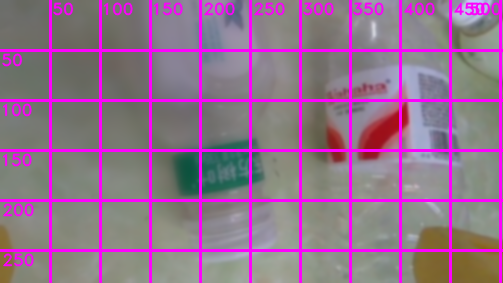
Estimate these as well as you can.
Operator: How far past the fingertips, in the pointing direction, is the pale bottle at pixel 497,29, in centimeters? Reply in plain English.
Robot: Ignoring sideways offset, the pale bottle at pixel 497,29 is ahead of the fingertips along the tool axis by 19.8cm.
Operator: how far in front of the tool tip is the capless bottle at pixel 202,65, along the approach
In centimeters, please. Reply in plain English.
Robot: The approach-axis offset between the TCP and the capless bottle at pixel 202,65 is 8.1cm.
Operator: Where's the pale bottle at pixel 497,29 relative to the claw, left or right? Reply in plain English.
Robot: In this image, the pale bottle at pixel 497,29 sits on the gripper's right.
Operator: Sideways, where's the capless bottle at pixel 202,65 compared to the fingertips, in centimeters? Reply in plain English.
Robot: The left/right displacement of the capless bottle at pixel 202,65 relative to the tool tip is 0.5cm left.
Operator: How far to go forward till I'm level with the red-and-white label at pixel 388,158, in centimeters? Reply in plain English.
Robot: The along-axis distance from the fingertips to the red-and-white label at pixel 388,158 works out to 8.9cm.
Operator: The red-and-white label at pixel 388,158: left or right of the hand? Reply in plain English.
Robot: To line up with the red-and-white label at pixel 388,158, the gripper must shift right.
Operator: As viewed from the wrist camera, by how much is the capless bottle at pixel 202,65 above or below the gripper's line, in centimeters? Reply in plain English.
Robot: The TCP, moving up or down in the tool frame to center on the capless bottle at pixel 202,65, needs to go 0.3cm up.
